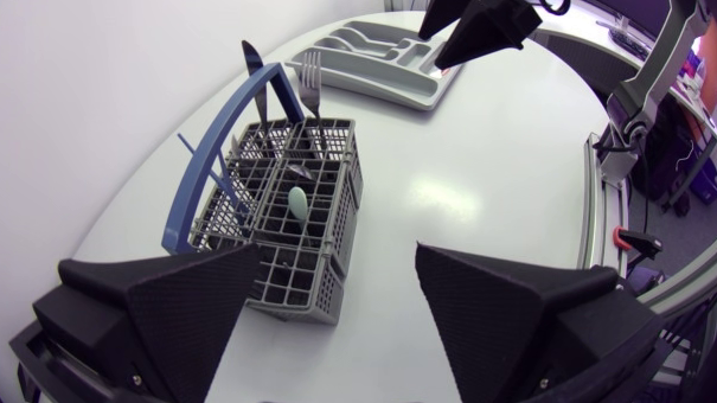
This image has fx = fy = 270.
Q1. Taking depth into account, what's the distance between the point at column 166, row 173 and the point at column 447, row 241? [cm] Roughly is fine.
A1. 57

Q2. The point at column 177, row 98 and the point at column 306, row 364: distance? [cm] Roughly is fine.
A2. 67

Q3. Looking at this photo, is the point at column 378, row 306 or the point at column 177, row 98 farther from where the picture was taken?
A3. point at column 177, row 98

